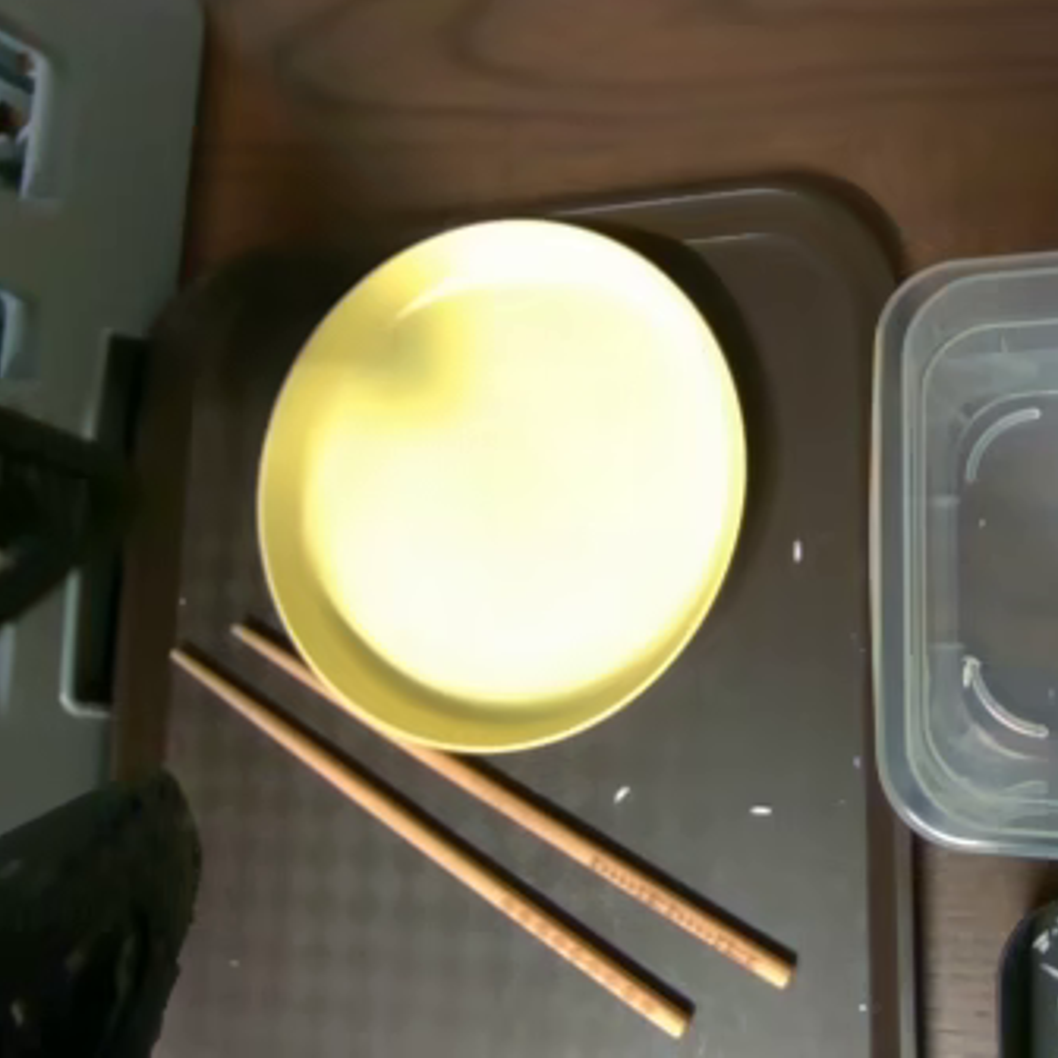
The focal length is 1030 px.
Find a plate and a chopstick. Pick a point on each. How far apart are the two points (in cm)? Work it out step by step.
Plate: at (502, 486), depth ≈ 37.3 cm
Chopstick: at (621, 980), depth ≈ 33.3 cm
Gap across the image ≈ 16.8 cm
Depth gap = 37.3 - 33.3 = 4.0 cm
Straight-line distance = √(gap across the image² + depth gap²) = √(16.8² + 4.0²) = 17.3 cm
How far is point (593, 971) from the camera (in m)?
0.336
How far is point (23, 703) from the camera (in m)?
0.365
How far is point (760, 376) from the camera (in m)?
0.353
